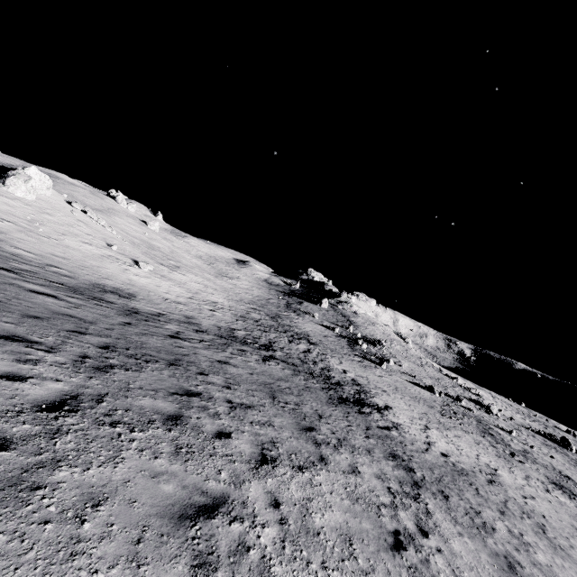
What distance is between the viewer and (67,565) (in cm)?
269

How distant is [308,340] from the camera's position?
39.5 metres

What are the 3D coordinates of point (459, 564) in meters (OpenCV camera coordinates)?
(3.59, 5.81, 6.07)

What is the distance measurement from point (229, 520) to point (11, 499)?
8.57 ft

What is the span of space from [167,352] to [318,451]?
22.1 ft

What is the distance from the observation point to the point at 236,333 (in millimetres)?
25641

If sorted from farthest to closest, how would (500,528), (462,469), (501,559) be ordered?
(462,469)
(500,528)
(501,559)

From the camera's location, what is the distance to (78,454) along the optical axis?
4070mm

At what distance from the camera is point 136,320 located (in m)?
14.6

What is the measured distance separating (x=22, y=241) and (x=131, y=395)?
20570mm

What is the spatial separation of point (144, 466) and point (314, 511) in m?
3.20

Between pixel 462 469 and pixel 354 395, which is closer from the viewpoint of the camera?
pixel 462 469

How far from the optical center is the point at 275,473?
19.7 ft

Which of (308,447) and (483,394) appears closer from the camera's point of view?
(308,447)

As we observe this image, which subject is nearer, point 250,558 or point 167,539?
point 167,539

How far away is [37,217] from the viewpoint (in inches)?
1029

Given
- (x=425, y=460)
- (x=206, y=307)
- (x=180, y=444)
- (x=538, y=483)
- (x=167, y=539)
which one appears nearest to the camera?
(x=167, y=539)

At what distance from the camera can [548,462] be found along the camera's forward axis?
90.8 feet

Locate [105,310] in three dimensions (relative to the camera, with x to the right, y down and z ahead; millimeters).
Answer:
(-8719, 1050, 13711)

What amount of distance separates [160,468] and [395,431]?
1392cm

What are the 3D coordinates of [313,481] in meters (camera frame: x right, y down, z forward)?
(0.55, 4.32, 6.45)

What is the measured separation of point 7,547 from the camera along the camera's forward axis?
2.61 m

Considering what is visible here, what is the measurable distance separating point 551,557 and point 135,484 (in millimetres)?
12452
